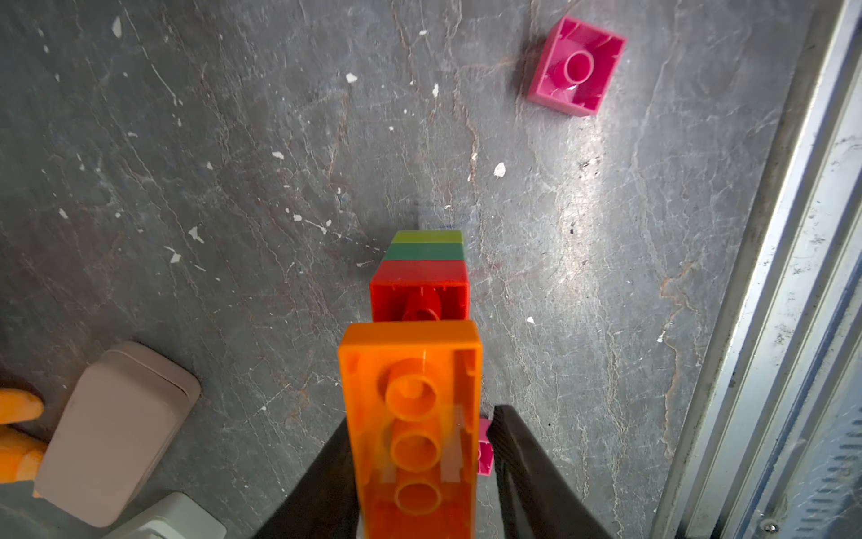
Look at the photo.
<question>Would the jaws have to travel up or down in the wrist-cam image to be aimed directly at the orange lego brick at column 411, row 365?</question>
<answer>up</answer>
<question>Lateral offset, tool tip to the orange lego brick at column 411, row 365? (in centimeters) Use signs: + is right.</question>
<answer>-0.4</answer>
